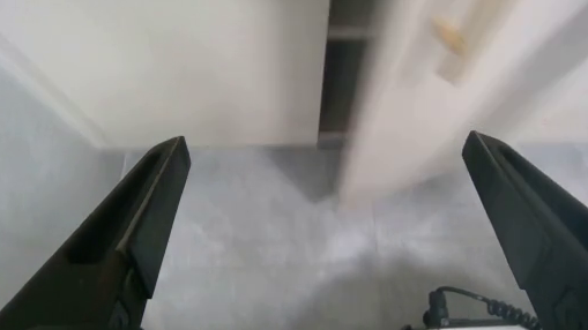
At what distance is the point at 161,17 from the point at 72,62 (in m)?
0.154

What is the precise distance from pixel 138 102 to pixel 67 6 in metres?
0.187

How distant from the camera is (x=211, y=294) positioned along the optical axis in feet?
2.426

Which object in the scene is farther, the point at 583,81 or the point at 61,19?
the point at 583,81

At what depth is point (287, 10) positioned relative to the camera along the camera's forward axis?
413 millimetres

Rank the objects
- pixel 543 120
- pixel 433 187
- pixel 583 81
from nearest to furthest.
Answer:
pixel 583 81, pixel 543 120, pixel 433 187

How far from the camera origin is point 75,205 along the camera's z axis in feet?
2.191

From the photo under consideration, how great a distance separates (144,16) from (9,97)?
0.248m

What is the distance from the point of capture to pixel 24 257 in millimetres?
549

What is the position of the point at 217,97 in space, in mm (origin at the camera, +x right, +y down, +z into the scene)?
(-113, -101, 568)

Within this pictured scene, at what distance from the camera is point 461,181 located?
32.65 inches

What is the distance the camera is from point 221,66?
1.642ft

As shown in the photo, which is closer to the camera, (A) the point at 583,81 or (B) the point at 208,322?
(A) the point at 583,81

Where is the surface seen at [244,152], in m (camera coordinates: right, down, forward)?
(-0.110, -0.028, 0.853)

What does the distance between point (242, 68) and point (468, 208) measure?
57.5 cm

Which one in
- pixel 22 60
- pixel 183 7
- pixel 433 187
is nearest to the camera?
pixel 183 7

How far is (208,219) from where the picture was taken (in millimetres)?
793

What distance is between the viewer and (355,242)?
0.777m

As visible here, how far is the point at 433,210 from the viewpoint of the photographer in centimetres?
80.1

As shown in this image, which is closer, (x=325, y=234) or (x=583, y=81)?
(x=583, y=81)

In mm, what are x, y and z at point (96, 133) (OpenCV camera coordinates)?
(-338, -55, 655)

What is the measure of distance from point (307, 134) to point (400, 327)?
0.404 meters

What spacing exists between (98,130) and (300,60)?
0.380 metres
